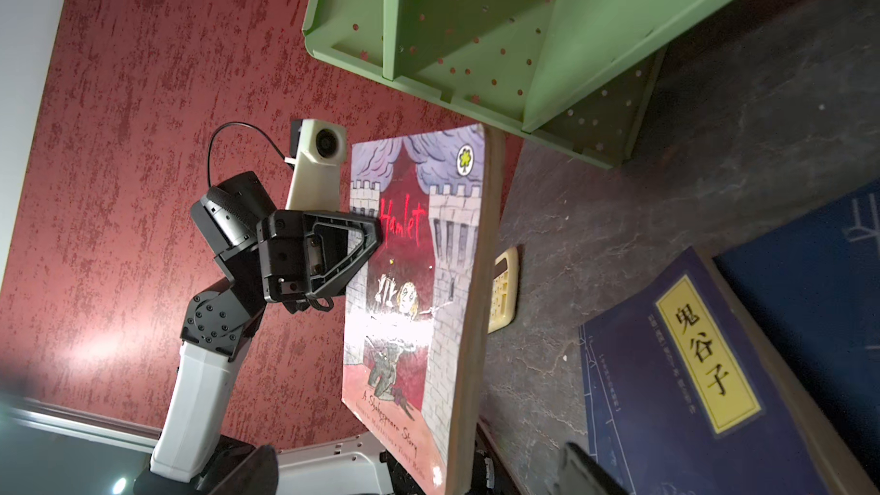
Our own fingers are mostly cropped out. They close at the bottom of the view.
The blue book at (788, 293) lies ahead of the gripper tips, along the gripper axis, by 96 millimeters.
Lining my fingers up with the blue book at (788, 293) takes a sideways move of 207 millimeters right.
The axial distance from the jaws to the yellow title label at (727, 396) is 72 millimeters.
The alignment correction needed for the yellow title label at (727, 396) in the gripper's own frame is 173 millimeters right and 45 millimeters down.
